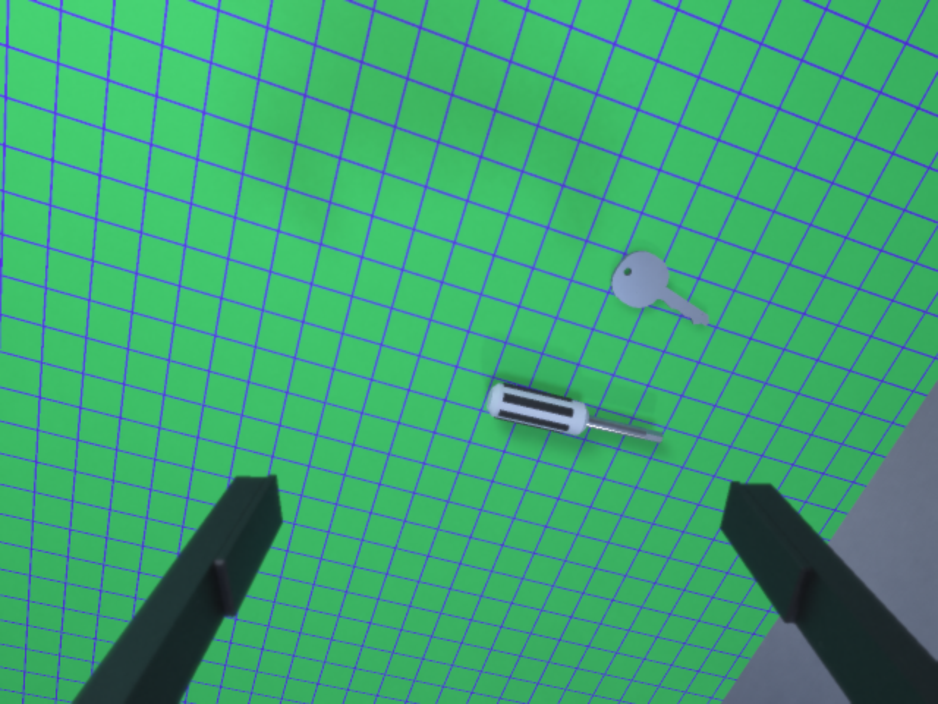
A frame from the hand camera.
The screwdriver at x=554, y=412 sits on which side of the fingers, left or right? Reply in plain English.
Right.
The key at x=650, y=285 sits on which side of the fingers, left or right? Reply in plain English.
Right.
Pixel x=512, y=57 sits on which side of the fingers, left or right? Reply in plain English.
Right.
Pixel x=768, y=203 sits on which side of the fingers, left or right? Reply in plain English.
Right.
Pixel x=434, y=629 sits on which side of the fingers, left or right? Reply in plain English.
Left.
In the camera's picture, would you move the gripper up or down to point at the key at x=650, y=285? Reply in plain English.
Up from the camera's view.
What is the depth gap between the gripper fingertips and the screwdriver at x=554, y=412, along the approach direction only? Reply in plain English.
Estimated 132 mm.
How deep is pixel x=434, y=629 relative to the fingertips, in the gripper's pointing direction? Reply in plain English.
Pixel x=434, y=629: 144 mm.
